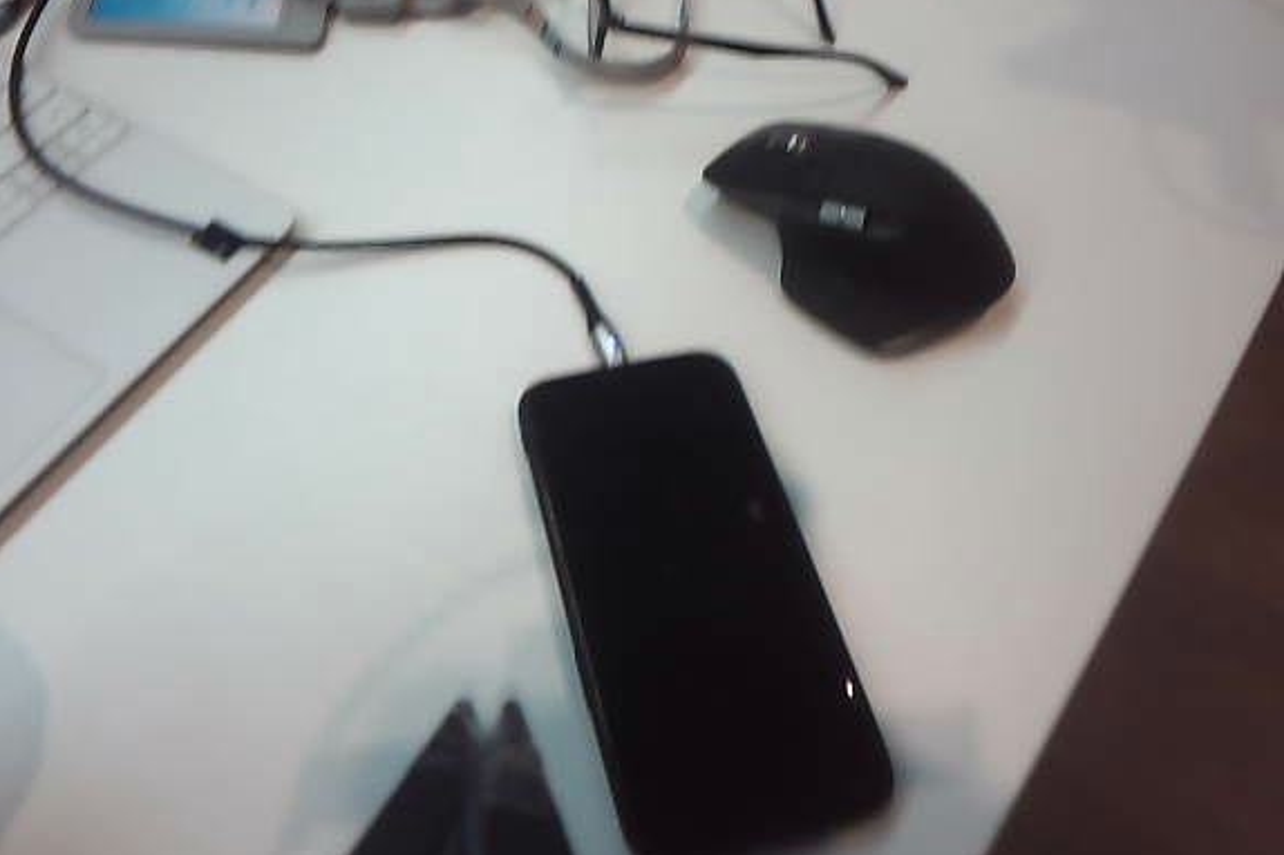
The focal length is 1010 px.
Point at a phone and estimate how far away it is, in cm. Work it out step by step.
Position in the image: (734, 724)
Endpoints: (573, 637), (815, 571)
Size in pixels = sqrt((815 - 573)**2 + (637 - 571)**2) = 251 px
Physical size ~ 8.1 cm
Distance = focal length * physical size / size in pixels = 1010 * 8.1 / 251 = 32.6 cm
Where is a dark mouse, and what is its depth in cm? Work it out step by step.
Position in the image: (893, 254)
Endpoints: (797, 124), (944, 332)
Size in pixels = sqrt((944 - 797)**2 + (332 - 124)**2) = 255 px
Physical size ~ 10.1 cm
Distance = focal length * physical size / size in pixels = 1010 * 10.1 / 255 = 40.0 cm
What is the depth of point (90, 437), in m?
0.348
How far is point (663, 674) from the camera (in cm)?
30.9
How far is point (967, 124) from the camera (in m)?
0.455
